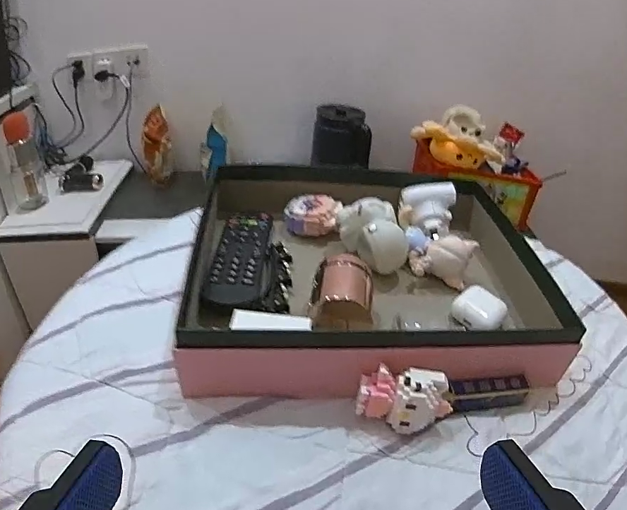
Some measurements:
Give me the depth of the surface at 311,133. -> 123.0 cm
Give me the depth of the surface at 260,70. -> 111.7 cm
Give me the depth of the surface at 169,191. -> 113.8 cm
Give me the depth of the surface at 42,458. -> 20.5 cm
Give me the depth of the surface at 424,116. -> 121.6 cm
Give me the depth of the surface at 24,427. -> 22.0 cm
